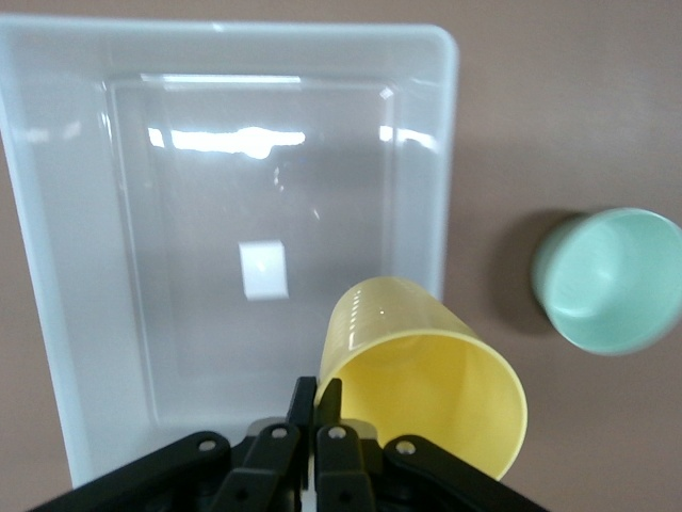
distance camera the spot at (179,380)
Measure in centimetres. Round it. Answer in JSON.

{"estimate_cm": 37}

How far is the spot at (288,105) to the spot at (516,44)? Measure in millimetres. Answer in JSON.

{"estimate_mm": 184}

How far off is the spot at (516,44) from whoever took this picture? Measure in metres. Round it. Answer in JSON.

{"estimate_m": 0.32}

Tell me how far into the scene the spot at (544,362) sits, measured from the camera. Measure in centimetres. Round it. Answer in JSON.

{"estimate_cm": 39}

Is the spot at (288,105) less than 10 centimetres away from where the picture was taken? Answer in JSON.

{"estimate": false}

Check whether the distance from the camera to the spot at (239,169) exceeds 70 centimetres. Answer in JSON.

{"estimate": false}

